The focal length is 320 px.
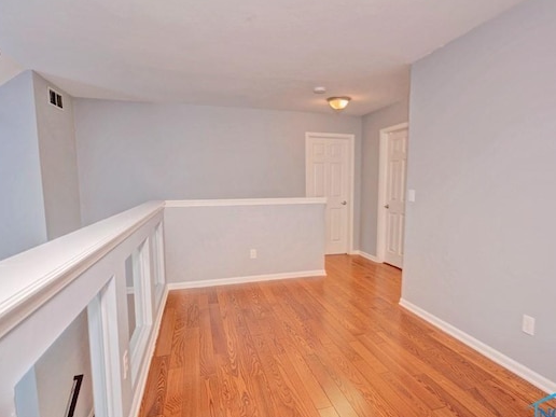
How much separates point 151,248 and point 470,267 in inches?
102

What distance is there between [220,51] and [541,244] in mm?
2694

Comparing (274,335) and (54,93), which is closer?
(274,335)

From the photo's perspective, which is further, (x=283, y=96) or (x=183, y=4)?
(x=283, y=96)

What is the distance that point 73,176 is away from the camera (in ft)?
13.9

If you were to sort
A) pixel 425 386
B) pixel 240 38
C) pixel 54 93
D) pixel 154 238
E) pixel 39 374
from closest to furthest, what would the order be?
pixel 39 374, pixel 425 386, pixel 240 38, pixel 154 238, pixel 54 93

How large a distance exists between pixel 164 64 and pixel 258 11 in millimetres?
1322

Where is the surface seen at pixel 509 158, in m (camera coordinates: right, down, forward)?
(1.49, -0.32, 1.97)

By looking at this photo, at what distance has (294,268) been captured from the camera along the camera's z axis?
163 inches

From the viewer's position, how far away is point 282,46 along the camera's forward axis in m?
2.61

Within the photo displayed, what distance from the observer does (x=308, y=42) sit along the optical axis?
2.52m

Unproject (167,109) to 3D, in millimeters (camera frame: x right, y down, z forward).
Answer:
(-1493, -1354, 4605)

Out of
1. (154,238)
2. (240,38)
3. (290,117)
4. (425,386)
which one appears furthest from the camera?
(290,117)

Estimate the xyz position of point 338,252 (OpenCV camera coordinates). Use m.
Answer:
(1.05, 0.76, 5.45)

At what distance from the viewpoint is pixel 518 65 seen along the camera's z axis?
1898mm

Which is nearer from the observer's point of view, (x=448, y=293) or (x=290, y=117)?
(x=448, y=293)

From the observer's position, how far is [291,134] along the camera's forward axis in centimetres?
502

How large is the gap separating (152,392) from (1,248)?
249cm

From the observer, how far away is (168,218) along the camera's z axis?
3742 mm

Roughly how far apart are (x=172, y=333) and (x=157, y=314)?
11.5 inches

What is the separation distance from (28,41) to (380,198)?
168 inches

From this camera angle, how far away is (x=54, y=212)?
3.63 metres

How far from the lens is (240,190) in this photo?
492 centimetres
